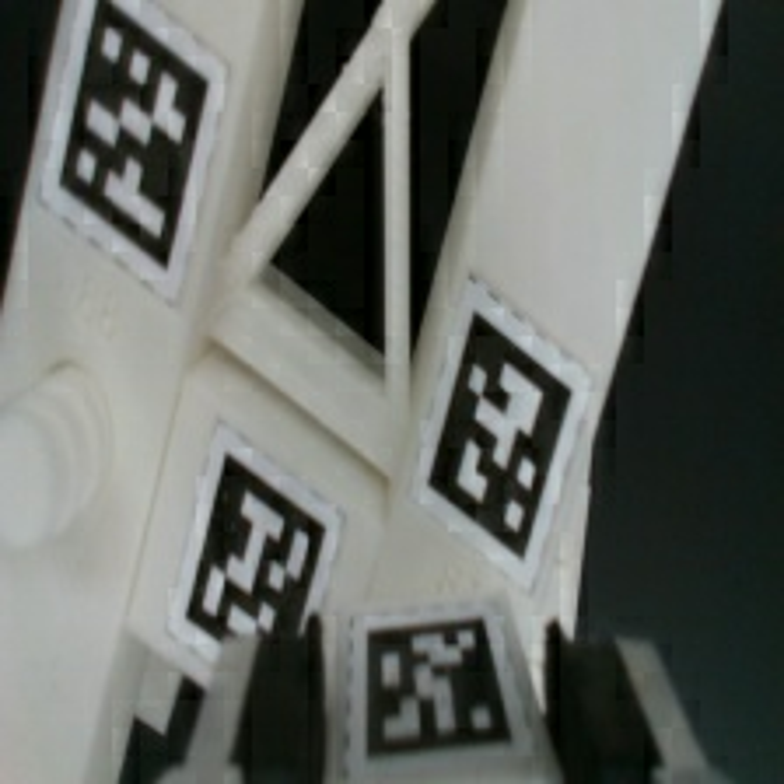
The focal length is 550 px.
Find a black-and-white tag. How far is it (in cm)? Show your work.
Pixel: (134, 127)
Edges: (55, 126), (209, 160)
Apparent size = √((209 − 55)² + (160 − 126)²) = 158 px
Actual size ≈ 2.6 cm
Distance from the camera = focal length × actual size ÷ apparent size = 550 × 2.6 ÷ 158 = 9.1 cm
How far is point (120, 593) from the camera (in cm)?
10.3
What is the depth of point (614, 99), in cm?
9.5
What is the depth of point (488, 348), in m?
0.100
